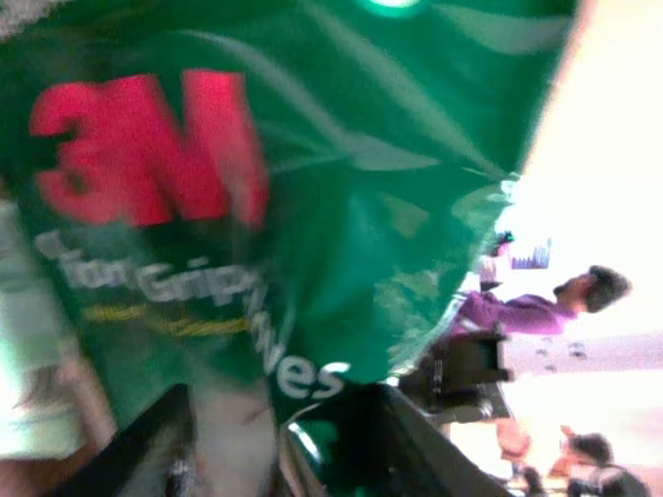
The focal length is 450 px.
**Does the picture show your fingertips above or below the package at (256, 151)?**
below

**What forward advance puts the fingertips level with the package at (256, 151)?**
0.6 cm

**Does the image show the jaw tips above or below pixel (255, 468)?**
above

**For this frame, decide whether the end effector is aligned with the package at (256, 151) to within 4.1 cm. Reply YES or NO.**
NO

